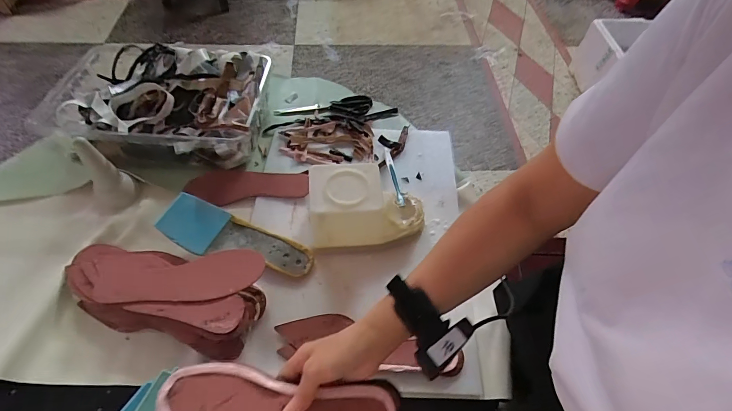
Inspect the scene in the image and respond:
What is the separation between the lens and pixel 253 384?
0.393 metres

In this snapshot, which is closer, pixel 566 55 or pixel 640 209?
pixel 640 209

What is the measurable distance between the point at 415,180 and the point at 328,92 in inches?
13.62

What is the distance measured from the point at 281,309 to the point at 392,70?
5.843ft

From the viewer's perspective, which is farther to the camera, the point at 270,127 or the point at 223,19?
the point at 223,19

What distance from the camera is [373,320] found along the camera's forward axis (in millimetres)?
387

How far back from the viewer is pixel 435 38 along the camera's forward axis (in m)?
2.288

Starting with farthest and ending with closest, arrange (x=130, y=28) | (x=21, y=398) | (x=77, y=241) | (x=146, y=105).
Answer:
(x=130, y=28) > (x=146, y=105) > (x=77, y=241) > (x=21, y=398)

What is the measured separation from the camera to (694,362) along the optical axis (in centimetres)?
18.2

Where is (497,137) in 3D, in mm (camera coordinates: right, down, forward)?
(637, -329, 1798)

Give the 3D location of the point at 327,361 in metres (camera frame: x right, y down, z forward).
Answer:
(-0.039, 0.157, 0.373)

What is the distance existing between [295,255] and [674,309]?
1.630 ft

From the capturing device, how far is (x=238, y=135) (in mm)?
635

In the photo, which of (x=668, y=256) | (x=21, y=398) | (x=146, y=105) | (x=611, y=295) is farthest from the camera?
(x=146, y=105)

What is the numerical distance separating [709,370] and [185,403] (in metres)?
0.423

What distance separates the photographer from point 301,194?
68.7 centimetres

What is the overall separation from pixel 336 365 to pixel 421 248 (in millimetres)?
310

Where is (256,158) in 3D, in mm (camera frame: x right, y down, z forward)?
(-214, -93, 730)

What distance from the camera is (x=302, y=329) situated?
1.801 feet

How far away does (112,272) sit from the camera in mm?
538

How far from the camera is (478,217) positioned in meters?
0.381

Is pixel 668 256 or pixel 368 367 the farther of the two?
pixel 368 367

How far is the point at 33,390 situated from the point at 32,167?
41.7cm
